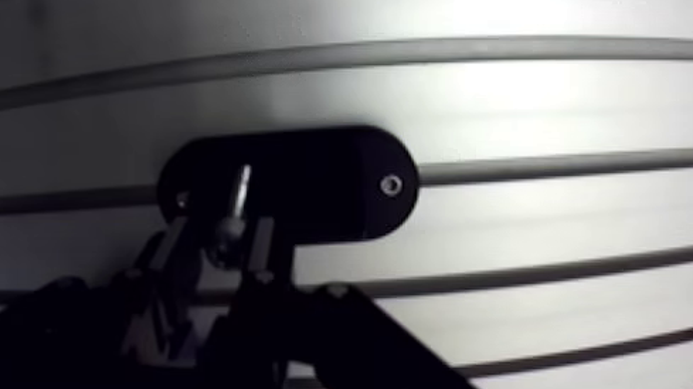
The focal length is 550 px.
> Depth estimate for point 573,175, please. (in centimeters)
22.1 centimeters
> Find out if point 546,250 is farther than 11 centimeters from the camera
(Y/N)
Y
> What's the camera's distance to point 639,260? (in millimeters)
239 millimeters
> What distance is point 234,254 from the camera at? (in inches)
6.7 inches
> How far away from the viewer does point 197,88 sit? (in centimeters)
20.6 centimeters
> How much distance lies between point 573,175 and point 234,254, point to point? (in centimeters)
14.6 centimeters
